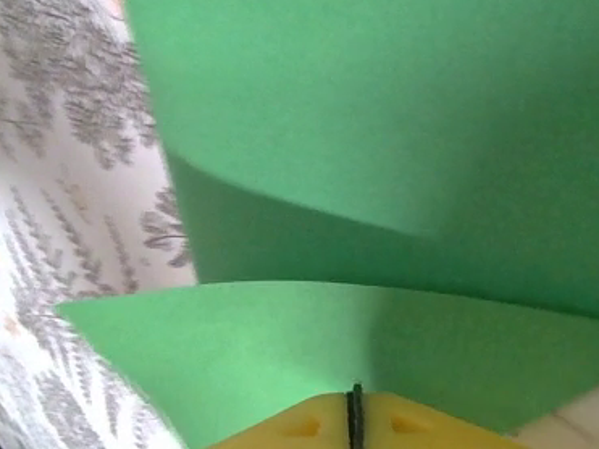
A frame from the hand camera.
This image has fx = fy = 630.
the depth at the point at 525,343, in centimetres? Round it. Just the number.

8

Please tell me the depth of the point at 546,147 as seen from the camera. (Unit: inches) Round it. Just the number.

3

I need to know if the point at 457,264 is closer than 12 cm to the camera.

yes

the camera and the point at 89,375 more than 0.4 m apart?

no

